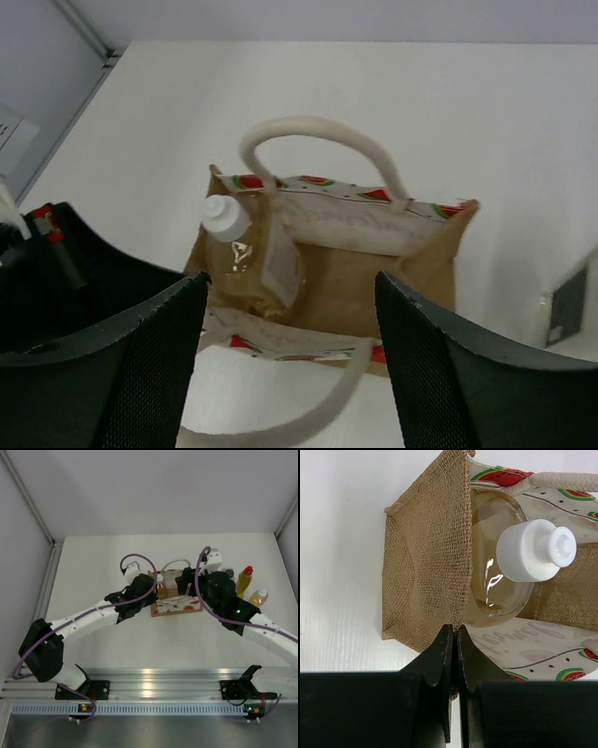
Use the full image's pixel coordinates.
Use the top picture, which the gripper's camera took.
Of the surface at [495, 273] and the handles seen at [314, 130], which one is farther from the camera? the surface at [495, 273]
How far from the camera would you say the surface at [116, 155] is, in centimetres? 59.8 centimetres
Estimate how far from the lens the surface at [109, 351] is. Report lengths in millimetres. 74 millimetres
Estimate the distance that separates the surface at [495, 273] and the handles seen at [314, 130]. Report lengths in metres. 0.282 metres
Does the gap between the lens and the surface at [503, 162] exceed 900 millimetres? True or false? false
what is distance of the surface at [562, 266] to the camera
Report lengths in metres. 0.357 metres
